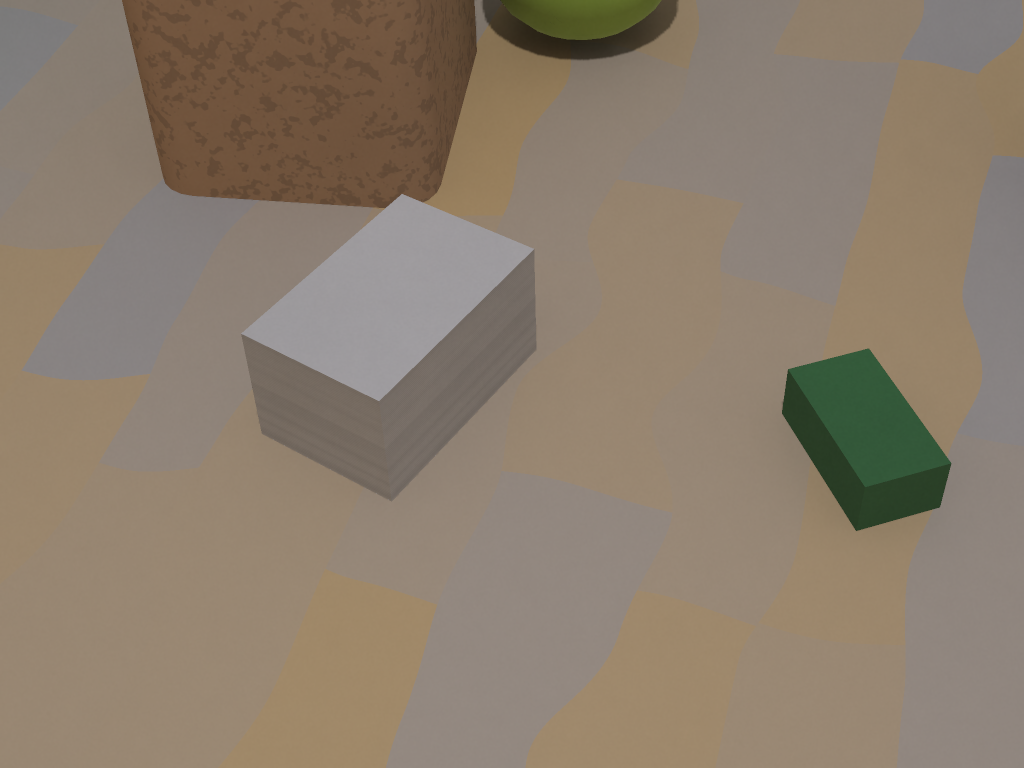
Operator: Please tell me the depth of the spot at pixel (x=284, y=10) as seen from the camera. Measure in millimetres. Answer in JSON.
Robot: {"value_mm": 384}
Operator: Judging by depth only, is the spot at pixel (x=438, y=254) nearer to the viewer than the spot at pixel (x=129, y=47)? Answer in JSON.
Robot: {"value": true}
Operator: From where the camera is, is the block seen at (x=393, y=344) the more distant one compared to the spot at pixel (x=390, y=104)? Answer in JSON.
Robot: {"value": false}
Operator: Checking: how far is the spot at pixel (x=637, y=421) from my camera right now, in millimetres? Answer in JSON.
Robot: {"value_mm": 365}
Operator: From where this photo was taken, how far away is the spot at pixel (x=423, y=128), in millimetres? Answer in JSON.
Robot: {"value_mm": 410}
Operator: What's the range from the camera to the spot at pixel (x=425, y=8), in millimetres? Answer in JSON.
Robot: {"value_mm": 390}
